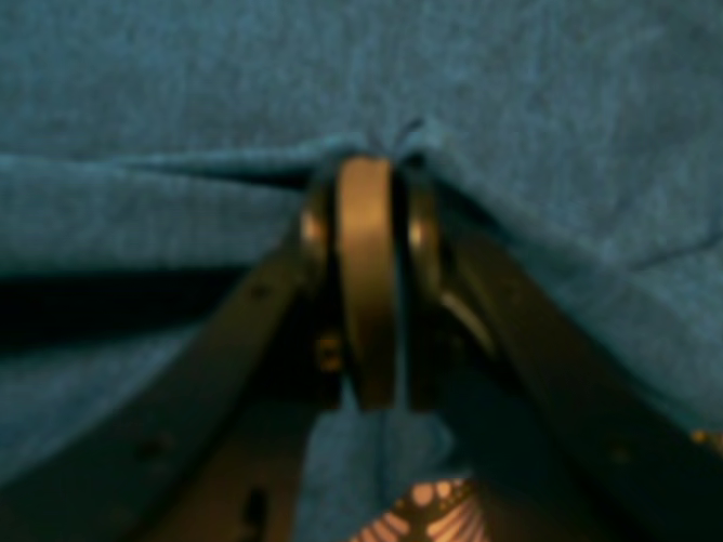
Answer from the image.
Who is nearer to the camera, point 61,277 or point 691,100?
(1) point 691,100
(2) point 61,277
2
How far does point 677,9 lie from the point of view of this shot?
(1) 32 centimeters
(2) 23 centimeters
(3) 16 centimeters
3
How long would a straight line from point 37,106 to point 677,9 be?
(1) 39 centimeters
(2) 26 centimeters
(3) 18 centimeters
3
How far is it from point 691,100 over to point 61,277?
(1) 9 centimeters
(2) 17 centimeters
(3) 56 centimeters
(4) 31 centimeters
2
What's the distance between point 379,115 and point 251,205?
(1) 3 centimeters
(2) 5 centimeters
2
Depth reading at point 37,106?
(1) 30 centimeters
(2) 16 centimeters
2
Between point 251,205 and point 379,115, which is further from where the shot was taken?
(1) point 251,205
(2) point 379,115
2
